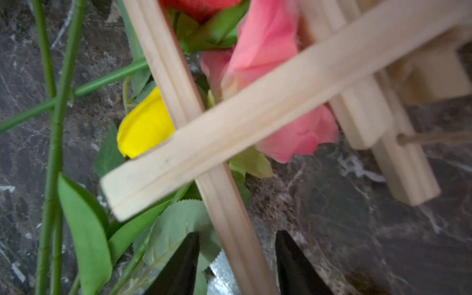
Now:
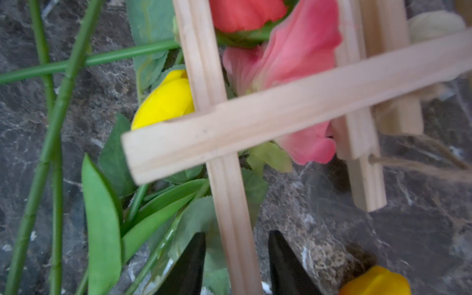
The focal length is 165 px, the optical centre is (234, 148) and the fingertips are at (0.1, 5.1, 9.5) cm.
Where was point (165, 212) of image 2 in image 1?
[144, 218]
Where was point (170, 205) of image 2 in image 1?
[148, 212]
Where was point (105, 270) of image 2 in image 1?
[95, 272]
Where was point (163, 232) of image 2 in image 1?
[143, 236]
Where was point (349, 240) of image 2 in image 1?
[349, 268]
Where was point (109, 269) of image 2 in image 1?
[99, 271]
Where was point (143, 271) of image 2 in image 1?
[125, 272]
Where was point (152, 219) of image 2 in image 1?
[132, 224]
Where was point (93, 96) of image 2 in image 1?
[92, 105]
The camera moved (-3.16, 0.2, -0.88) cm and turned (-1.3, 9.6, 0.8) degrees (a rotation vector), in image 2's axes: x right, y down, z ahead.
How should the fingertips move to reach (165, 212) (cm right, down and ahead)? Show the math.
Same point in image 1: (144, 218)
Lens distortion: small
With the camera's turn undone = (144, 218) rotated by (1.3, -9.6, -0.8) degrees = (106, 223)
Shift in x = 106 - 165 = -59 px
Pixels from centre = 106 - 234 = -128 px
Depth = (focal length * move right - pixels from centre * move ahead) / shift = (165 * (-3.16) - (-128) * (-0.88)) / (-59) = (-521.4 - 112.64) / (-59) = -634.04 / (-59) = 10.7 cm
Right of the camera ~ -4.4 cm
Down from the camera ~ 3.9 cm
Offset = (right, down, depth) - fingertips = (-4.4, 3.9, 10.7) - (0.1, 5.1, 9.5) = (-4.5, -1.2, 1.2) cm
Between the fingers? no
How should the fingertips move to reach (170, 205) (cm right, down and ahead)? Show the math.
Same point in image 1: (148, 212)
Lens distortion: small
With the camera's turn undone = (148, 212) rotated by (1.3, -9.6, -0.8) degrees = (111, 216)
Shift in x = 111 - 170 = -59 px
Pixels from centre = 111 - 234 = -123 px
Depth = (focal length * move right - pixels from centre * move ahead) / shift = (165 * (-3.16) - (-123) * (-0.88)) / (-59) = (-521.4 - 108.24) / (-59) = -629.64 / (-59) = 10.7 cm
Right of the camera ~ -4.1 cm
Down from the camera ~ 3.5 cm
Offset = (right, down, depth) - fingertips = (-4.1, 3.5, 10.7) - (0.1, 5.1, 9.5) = (-4.2, -1.6, 1.2) cm
Between the fingers? no
